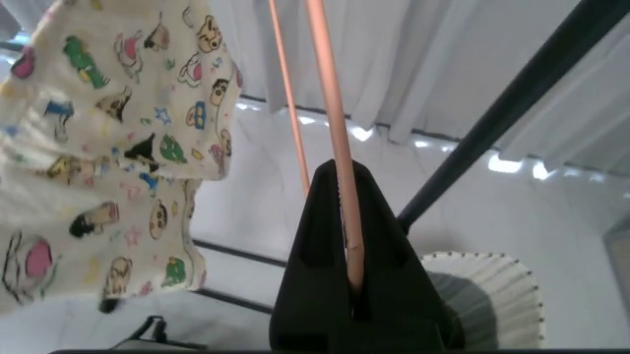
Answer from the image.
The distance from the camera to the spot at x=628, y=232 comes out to 120 cm.
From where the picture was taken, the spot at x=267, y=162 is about 131 cm away.
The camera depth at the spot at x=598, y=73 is 100 cm.
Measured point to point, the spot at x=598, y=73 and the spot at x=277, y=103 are 114 cm apart.
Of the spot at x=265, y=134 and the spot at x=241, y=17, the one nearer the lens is the spot at x=241, y=17.
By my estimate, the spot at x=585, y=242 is 125 cm from the camera.
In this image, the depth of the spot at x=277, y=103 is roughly 140 cm.
